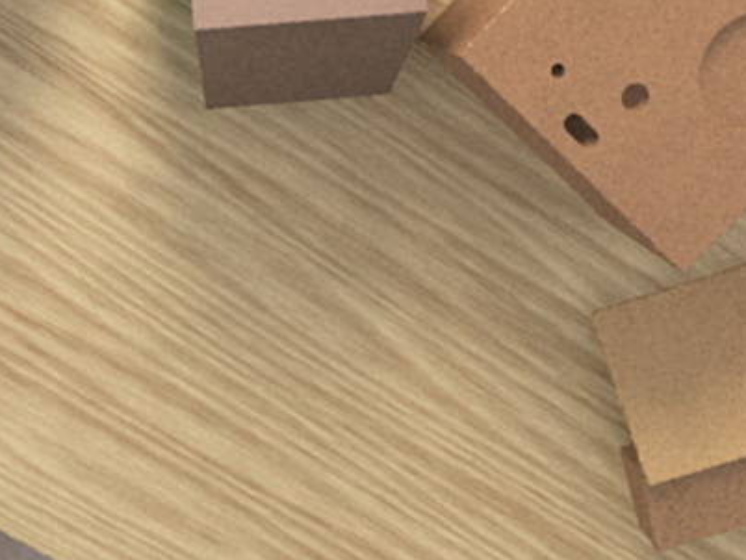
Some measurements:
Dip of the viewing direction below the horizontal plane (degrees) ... 72
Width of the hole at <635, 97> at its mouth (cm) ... 1
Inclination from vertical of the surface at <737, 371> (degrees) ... 71
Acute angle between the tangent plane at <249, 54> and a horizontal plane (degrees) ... 67
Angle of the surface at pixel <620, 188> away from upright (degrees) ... 90
